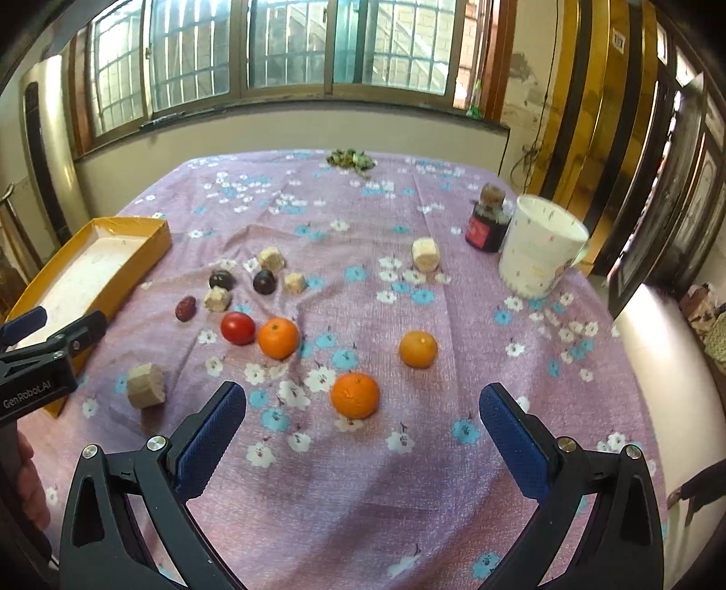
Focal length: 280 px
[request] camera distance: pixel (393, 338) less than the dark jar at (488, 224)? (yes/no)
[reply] Yes.
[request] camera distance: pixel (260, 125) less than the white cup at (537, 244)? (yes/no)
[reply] No.
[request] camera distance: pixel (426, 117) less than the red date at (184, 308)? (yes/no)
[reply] No.
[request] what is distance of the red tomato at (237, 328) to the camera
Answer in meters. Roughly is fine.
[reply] 0.22 meters.
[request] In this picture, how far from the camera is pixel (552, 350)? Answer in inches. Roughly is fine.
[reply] 10 inches.
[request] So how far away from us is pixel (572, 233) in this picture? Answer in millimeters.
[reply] 264 millimeters.
